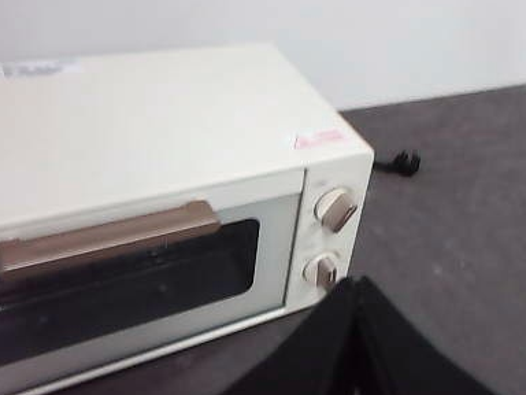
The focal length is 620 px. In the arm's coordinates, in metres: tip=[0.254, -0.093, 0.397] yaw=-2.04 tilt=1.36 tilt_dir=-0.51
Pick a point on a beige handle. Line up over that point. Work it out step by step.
Beige handle: pixel (19, 259)
Going straight down, the gripper lands: below the picture
Offset right in the picture ≈ -0.171 m
Offset up in the picture ≈ 0.196 m
Picture right, in the arm's axes = (cos(yaw), sin(yaw)) = (cos(-2.04), sin(-2.04)) = (-0.452, -0.892)
Picture up, in the arm's axes = (-sin(yaw), cos(yaw)) = (0.892, -0.452)
Move = offset right × picture right + offset up × picture up = -0.171 × (-0.452, -0.892) + 0.196 × (0.892, -0.452) = (0.252, 0.064) m
New position = tip + move = (0.254, -0.093) + (0.252, 0.064) = (0.506, -0.029) m
Distance to move = √(0.252² + 0.064²) = 0.260 m
Lined up already (within 0.02 m)? 0.260 ≥ 0.02, so no
